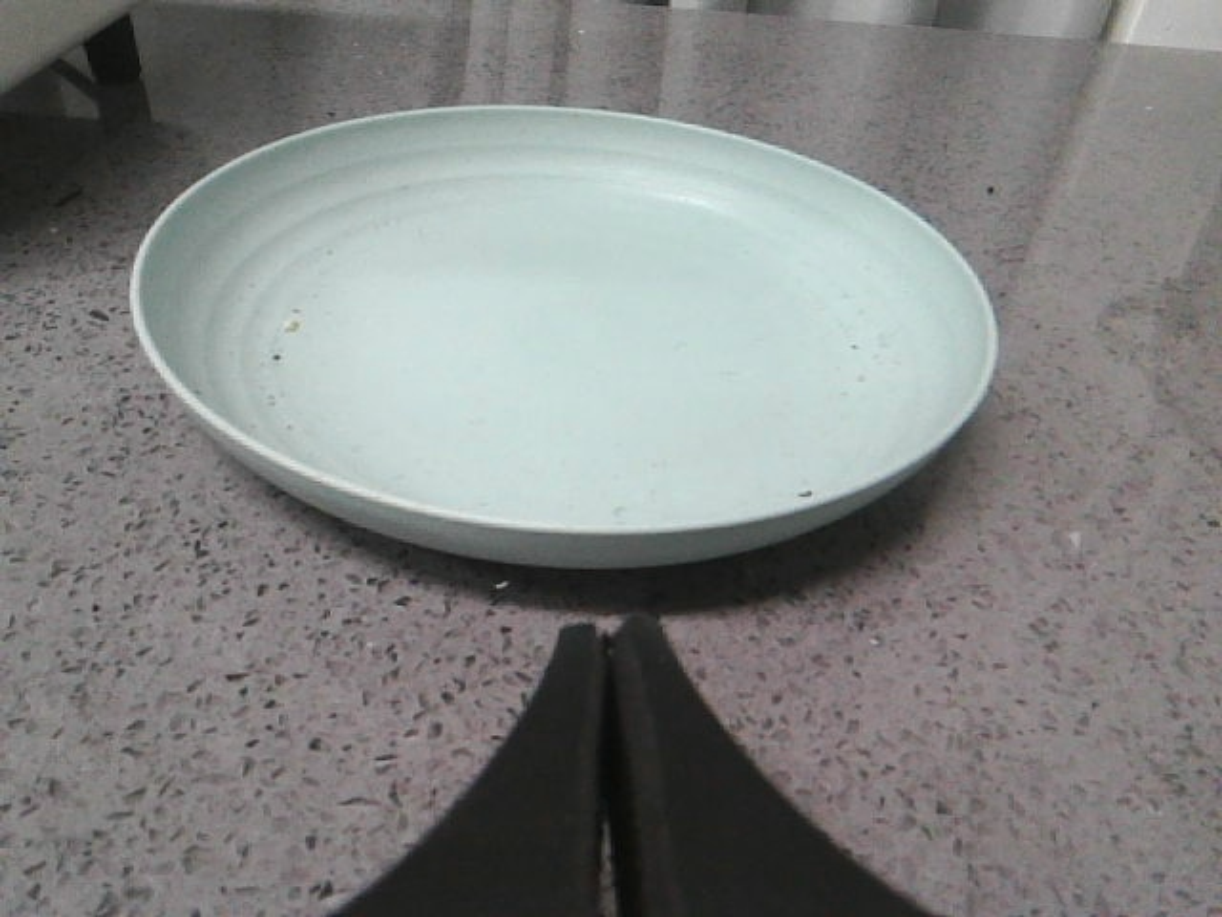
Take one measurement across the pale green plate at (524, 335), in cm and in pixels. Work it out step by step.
Physical span ≈ 18.0 cm
Edges: (134, 312), (994, 362)
Apparent span = √((994 − 134)² + (362 − 312)²) = 861 px
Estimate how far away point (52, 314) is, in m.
0.240
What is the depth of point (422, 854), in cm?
6.9
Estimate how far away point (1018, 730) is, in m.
0.164
